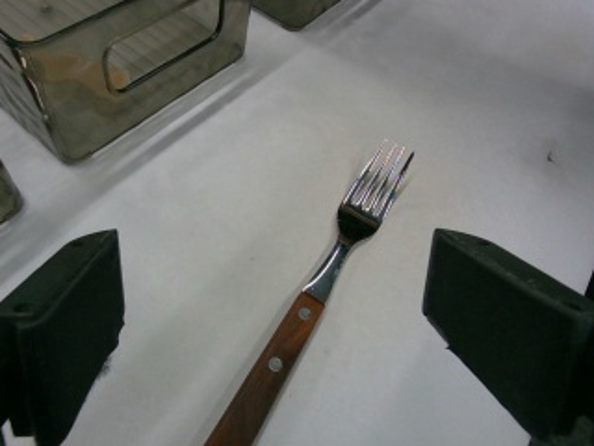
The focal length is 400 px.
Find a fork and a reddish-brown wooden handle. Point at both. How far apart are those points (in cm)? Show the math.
Fork: pixel (372, 192), depth ~ 23.3 cm
Reddish-brown wooden handle: pixel (266, 376), depth ~ 16.9 cm
Gap in the image plane ~ 10.5 cm
Depth gap = 23.3 - 16.9 = 6.4 cm
Distance = sqrt(gap in the image plane**2 + depth gap**2) = sqrt(10.5**2 + 6.4**2) = 12.3 cm
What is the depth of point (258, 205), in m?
0.220
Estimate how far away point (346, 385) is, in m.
0.176
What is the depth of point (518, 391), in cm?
7.3
